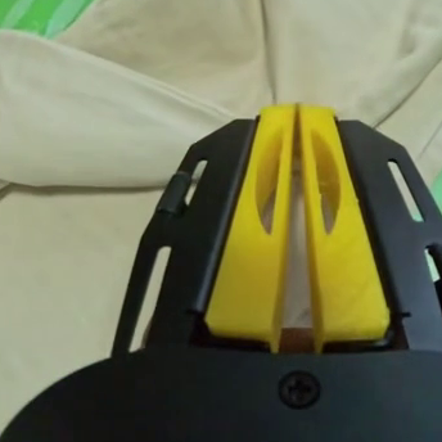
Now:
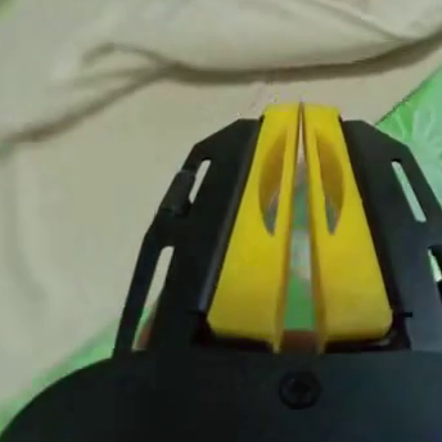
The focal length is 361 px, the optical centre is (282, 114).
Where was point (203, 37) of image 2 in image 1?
[50, 171]
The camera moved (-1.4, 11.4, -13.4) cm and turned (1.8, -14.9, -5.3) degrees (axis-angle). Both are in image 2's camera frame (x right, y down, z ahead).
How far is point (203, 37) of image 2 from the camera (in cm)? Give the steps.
Match in image 1: (50, 171)
Lens distortion: too large to triangulate
Depth ~ 37.2 cm
